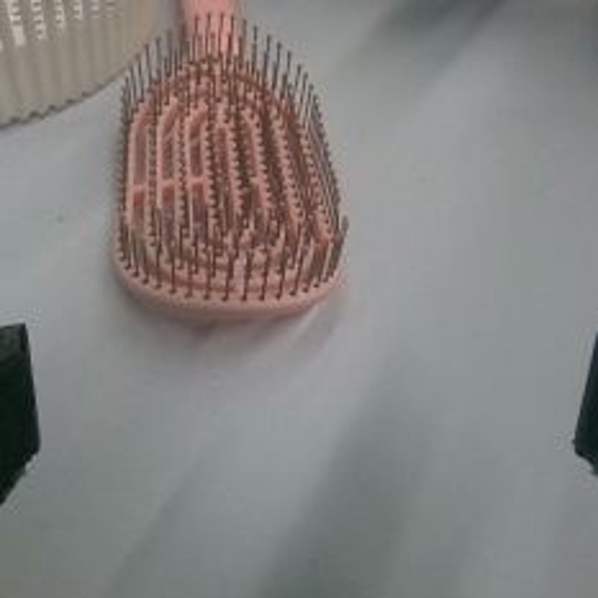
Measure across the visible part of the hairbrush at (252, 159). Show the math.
Real span ≈ 7.6 cm
Opposite edges: (118, 153), (331, 164)
Apparent span = √((331 - 118)² + (164 - 153)²) = 213 px
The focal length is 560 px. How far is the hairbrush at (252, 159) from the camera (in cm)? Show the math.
Depth = focal length × real span / apparent span = 560 × 7.6 / 213 = 20.0 cm
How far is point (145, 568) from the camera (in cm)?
12.9
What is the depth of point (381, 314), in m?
0.180
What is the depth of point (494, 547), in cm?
14.1
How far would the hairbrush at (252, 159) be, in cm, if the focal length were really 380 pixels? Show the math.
Depth = focal length × real span / apparent span = 380 × 7.6 / 213 = 13.6 cm
